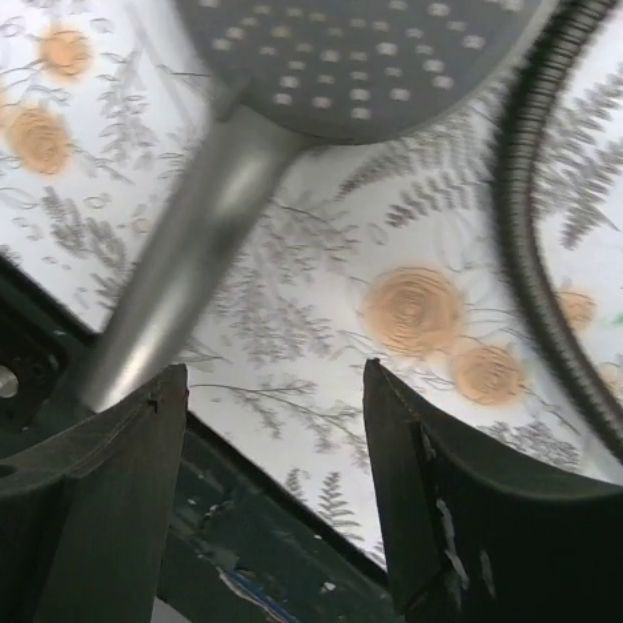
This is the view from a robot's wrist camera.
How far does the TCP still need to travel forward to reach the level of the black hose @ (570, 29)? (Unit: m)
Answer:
approx. 0.085 m
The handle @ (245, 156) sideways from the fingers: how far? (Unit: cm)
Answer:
left: 1.1 cm
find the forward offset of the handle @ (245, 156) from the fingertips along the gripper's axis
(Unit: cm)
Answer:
approx. 7.2 cm
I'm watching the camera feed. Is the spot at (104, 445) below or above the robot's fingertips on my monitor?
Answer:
below
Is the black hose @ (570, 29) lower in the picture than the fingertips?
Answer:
no
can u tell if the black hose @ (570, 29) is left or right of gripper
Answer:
right
